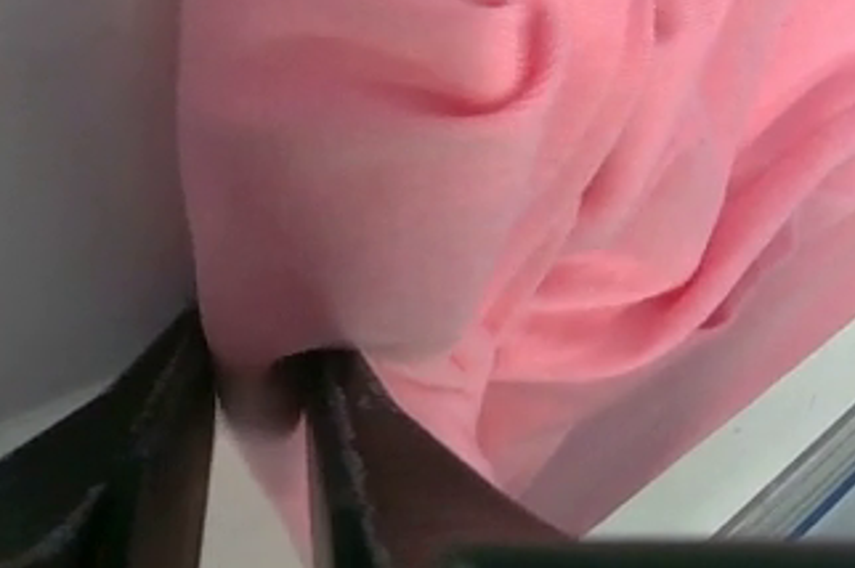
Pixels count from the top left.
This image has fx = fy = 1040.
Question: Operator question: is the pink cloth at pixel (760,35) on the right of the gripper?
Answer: yes

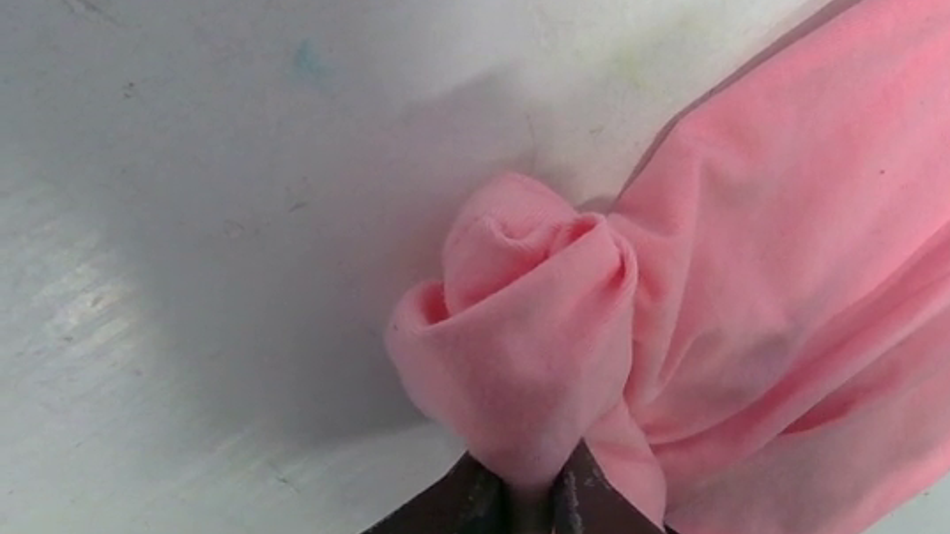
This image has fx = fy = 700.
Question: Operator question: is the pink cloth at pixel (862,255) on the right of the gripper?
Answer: yes

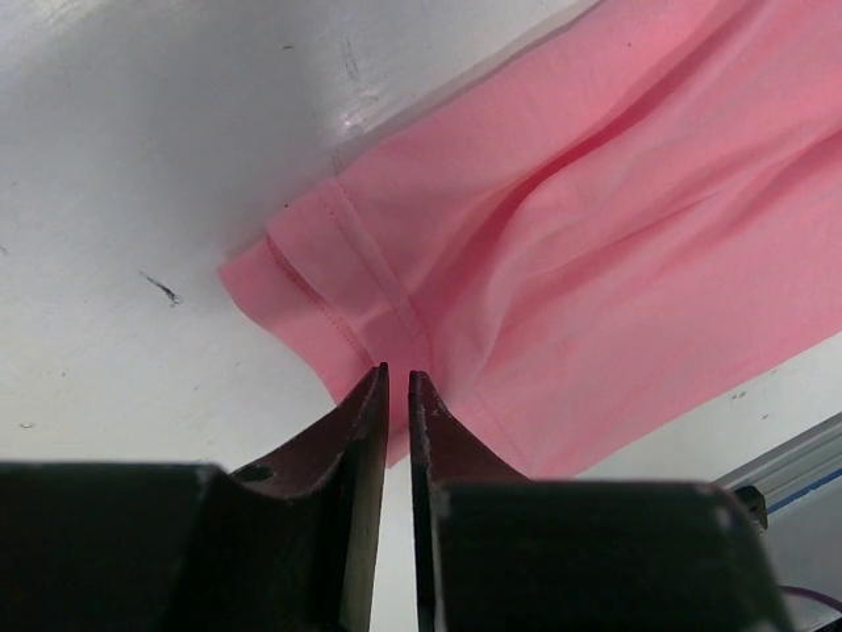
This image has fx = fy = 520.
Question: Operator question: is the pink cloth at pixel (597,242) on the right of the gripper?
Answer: yes

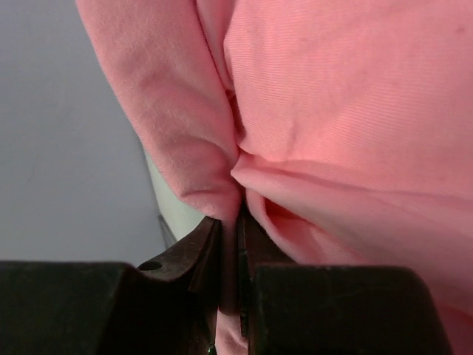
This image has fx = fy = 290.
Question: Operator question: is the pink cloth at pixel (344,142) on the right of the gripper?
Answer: yes

